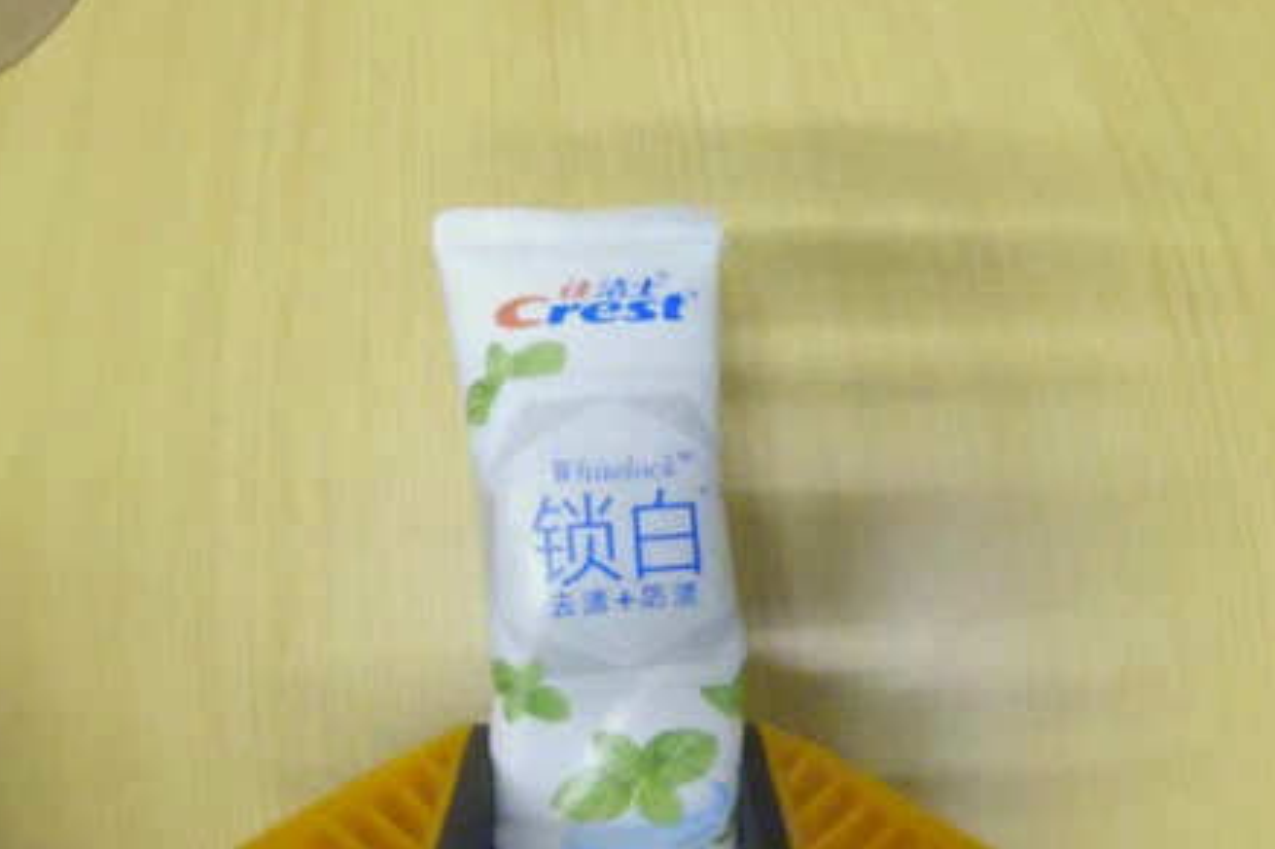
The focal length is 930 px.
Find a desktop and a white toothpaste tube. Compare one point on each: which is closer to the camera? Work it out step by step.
Desktop: pixel (1221, 287), depth ~ 22.6 cm
White toothpaste tube: pixel (590, 491), depth ~ 11.6 cm
Depths: 11.6 < 22.6
Answer: white toothpaste tube
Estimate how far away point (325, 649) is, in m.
0.22
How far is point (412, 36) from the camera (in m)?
0.29
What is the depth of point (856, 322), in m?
0.24
